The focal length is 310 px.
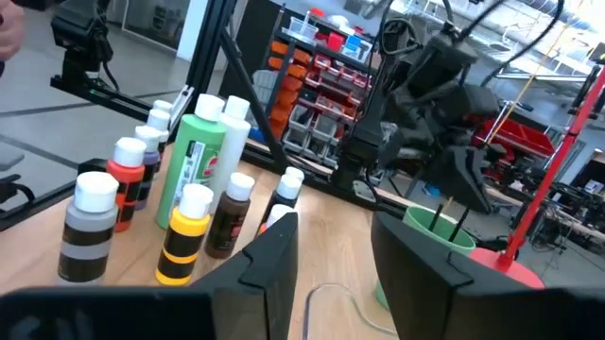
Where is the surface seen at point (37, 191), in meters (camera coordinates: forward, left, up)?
(0.333, 0.291, -0.021)

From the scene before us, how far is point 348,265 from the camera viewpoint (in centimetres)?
44.3

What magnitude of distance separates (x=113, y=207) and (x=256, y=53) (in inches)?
149.42

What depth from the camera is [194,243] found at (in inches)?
10.92

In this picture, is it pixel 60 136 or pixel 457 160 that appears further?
pixel 60 136

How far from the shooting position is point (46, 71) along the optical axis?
9.917 feet

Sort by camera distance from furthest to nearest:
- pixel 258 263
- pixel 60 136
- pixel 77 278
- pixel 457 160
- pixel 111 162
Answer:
pixel 60 136 > pixel 457 160 > pixel 111 162 > pixel 77 278 > pixel 258 263

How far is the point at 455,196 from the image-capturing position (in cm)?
34.8

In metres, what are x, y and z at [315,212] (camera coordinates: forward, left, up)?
(0.562, -0.021, -0.073)

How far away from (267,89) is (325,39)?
0.609 metres

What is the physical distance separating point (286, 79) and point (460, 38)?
2262 millimetres

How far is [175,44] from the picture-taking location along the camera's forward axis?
459.8cm

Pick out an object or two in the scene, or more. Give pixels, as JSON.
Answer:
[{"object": "green cup", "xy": [437, 237]}]

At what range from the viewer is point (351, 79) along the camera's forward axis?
218.2 centimetres

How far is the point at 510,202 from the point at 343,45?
1.632 m

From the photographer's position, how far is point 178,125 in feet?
1.949

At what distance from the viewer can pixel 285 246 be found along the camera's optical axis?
7.6 centimetres

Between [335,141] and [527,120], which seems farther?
[527,120]
